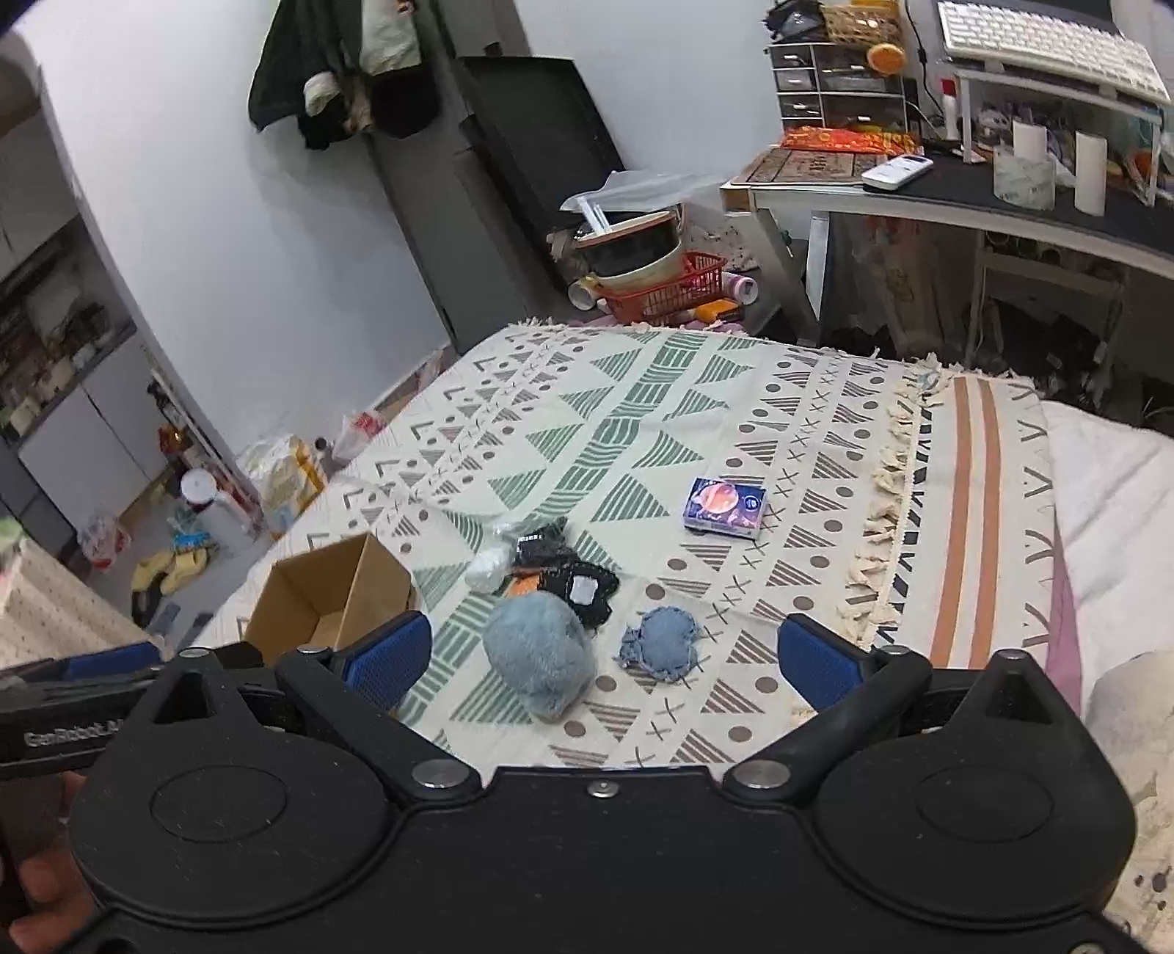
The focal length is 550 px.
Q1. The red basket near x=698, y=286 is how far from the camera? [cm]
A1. 83.6 centimeters

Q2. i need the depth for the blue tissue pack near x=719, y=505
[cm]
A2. 50.5 centimeters

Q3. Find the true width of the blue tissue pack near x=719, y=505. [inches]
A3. 2.8 inches

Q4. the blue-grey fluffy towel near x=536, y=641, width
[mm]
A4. 94 millimeters

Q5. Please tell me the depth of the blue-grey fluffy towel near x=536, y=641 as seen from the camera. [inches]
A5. 15.5 inches

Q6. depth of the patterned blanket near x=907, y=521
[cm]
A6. 44.7 centimeters

